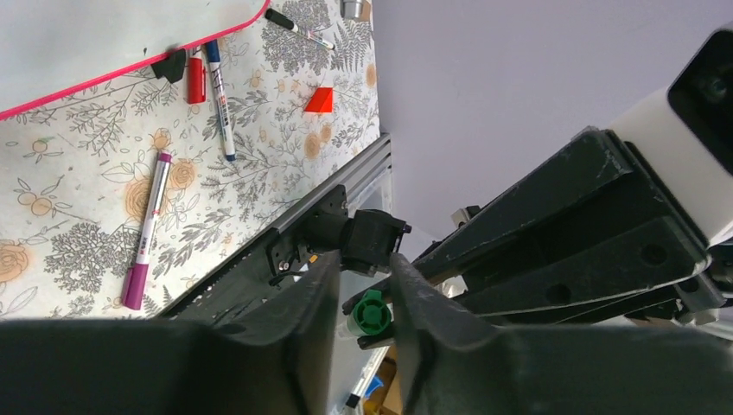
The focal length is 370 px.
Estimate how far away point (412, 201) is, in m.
0.854
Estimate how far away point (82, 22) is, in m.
0.210
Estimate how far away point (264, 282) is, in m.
0.494
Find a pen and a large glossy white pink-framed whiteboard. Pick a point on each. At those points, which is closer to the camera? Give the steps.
Pen: at (133, 290), depth ≈ 32.2 cm
Large glossy white pink-framed whiteboard: at (74, 42), depth ≈ 21.7 cm
Depths: 21.7 < 32.2
Closer: large glossy white pink-framed whiteboard
